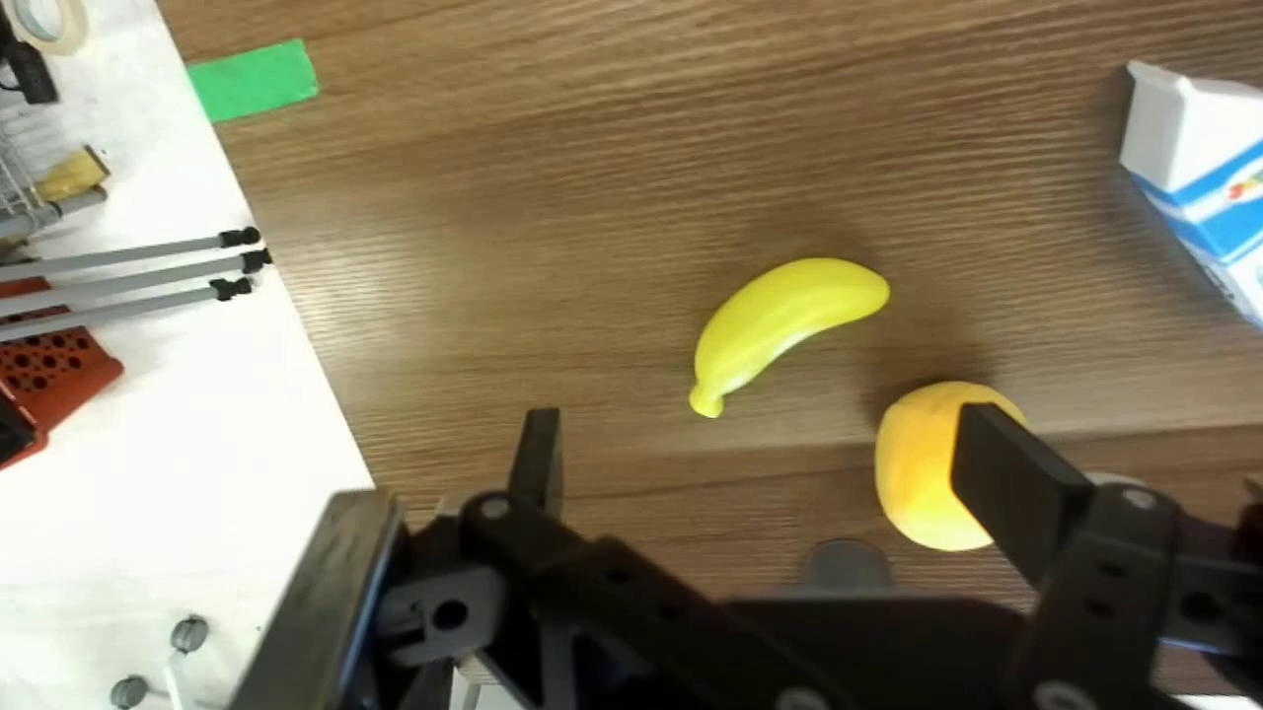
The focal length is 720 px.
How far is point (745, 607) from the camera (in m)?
0.095
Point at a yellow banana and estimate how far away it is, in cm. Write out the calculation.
Position in the image: (813, 294)
Edges: (696, 374), (858, 266)
Span in the image = √((858 - 696)² + (374 - 266)²) = 195 px
Actual span ≈ 8.1 cm
Distance from the camera = focal length · actual span / span in the image = 720 · 8.1 / 195 = 29.9 cm
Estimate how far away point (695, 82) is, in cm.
29.0
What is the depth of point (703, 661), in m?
0.075
